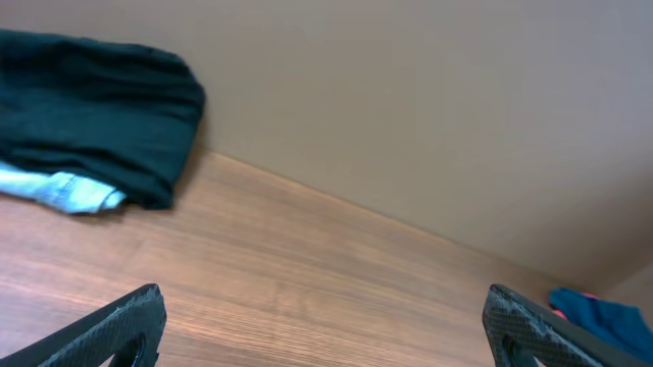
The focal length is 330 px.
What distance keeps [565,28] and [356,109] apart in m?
0.363

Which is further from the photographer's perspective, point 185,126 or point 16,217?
point 185,126

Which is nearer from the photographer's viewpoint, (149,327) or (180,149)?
(149,327)

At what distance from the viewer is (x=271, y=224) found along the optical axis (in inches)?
19.92

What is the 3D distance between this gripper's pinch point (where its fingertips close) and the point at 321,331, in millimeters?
311

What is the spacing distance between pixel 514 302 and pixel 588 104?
27.90 inches

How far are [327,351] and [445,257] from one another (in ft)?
1.326

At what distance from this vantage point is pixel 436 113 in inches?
23.68

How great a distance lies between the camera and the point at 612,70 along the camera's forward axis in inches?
22.73

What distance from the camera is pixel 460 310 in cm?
54.0

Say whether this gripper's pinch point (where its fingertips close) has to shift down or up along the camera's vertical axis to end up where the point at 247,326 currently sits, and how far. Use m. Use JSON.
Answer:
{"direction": "down", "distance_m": 0.113}

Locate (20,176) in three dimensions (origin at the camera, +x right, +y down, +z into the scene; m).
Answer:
(-0.316, -0.008, 0.338)

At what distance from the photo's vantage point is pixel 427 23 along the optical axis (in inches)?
20.56

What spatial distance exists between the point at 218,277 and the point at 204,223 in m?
0.093

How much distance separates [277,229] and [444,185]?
1.220 feet

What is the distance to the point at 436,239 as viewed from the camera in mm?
734

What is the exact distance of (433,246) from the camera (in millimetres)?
696

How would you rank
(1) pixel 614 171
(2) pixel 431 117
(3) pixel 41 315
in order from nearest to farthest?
1. (3) pixel 41 315
2. (2) pixel 431 117
3. (1) pixel 614 171

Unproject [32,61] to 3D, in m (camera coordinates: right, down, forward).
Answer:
(-0.369, -0.153, 0.409)

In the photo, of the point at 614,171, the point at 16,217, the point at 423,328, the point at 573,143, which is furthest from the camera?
the point at 614,171

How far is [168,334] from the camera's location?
0.968ft

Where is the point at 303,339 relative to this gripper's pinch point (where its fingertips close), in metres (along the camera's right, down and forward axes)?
(-0.025, 0.134, 0.260)

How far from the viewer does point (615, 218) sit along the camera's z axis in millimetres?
762

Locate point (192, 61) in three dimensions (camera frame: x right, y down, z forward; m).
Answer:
(-0.219, -0.199, 0.533)

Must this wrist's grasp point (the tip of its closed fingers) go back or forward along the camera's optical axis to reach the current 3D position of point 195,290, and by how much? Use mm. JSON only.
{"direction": "forward", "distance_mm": 253}

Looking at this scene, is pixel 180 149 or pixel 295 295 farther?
pixel 180 149

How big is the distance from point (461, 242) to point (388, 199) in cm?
22.4
